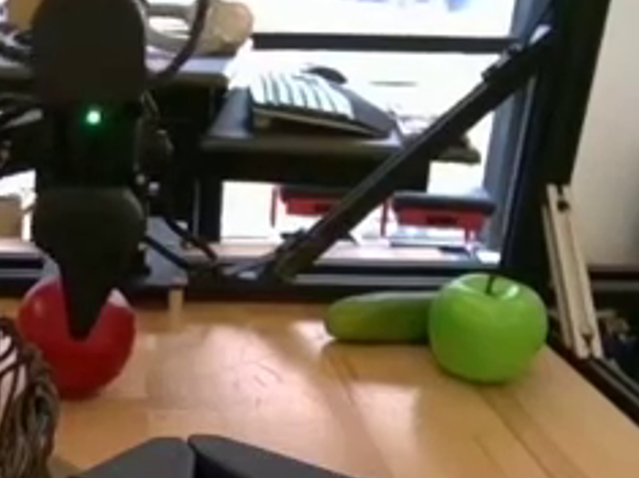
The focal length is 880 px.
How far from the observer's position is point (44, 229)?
48.6 cm

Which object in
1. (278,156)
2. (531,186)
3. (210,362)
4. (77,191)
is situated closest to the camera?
(77,191)

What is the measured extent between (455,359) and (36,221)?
1.083ft

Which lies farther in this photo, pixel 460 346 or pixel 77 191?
pixel 460 346

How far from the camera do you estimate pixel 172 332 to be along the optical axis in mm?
712

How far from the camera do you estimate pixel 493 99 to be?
0.709 m

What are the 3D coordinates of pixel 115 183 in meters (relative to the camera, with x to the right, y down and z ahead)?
(-0.122, -0.034, 0.522)

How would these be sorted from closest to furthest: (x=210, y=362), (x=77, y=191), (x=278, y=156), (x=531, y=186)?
1. (x=77, y=191)
2. (x=210, y=362)
3. (x=531, y=186)
4. (x=278, y=156)

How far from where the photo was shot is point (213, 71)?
43.96 inches

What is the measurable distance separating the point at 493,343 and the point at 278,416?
16.5cm

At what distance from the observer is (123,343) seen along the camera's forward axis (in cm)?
59.0

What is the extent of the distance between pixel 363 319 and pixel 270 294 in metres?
0.103

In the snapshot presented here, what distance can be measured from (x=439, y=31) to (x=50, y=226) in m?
2.568

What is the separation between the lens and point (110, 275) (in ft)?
1.707

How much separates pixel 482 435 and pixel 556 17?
33.2cm

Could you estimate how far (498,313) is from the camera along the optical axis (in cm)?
65.8

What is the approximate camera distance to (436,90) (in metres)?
2.957

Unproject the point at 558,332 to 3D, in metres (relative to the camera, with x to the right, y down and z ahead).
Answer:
(0.188, 0.078, 0.774)

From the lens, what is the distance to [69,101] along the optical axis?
0.462 m

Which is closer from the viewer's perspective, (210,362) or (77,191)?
(77,191)

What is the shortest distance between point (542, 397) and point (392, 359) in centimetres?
10.8

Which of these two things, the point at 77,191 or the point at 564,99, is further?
the point at 564,99

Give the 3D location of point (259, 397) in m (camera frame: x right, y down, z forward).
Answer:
(-0.042, 0.110, 0.614)
